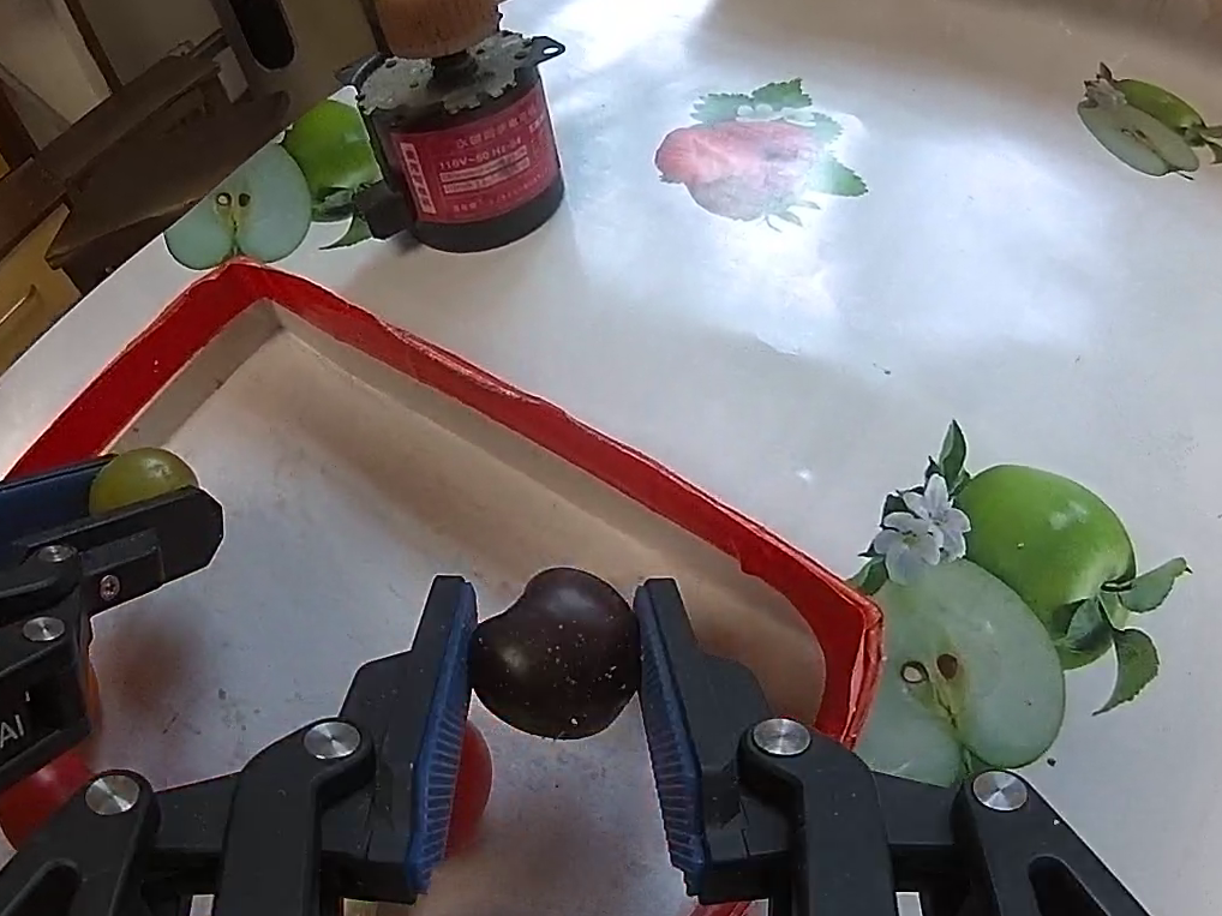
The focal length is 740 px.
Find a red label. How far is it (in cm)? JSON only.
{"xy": [492, 165], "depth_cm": 21.3}
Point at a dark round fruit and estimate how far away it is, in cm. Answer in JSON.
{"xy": [559, 663], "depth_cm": 10.9}
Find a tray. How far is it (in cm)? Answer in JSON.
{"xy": [365, 462], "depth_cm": 18.9}
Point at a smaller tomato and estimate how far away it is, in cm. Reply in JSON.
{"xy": [25, 803], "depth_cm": 11.1}
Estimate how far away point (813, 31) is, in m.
0.29
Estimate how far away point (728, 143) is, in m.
0.25
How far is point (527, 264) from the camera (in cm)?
22.8
